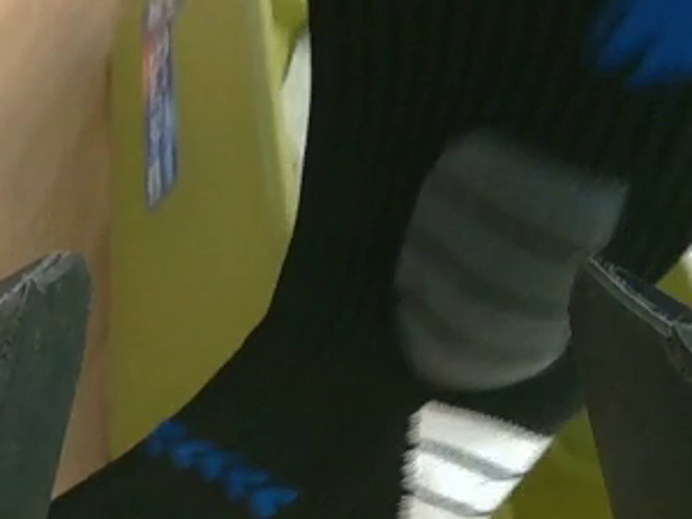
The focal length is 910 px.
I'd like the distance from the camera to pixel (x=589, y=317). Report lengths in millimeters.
139

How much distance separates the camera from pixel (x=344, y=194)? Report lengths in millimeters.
160

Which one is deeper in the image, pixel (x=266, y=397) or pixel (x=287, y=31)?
pixel (x=287, y=31)

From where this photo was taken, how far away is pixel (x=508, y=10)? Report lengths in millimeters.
130

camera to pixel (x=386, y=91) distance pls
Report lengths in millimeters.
143

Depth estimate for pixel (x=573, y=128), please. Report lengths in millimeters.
140

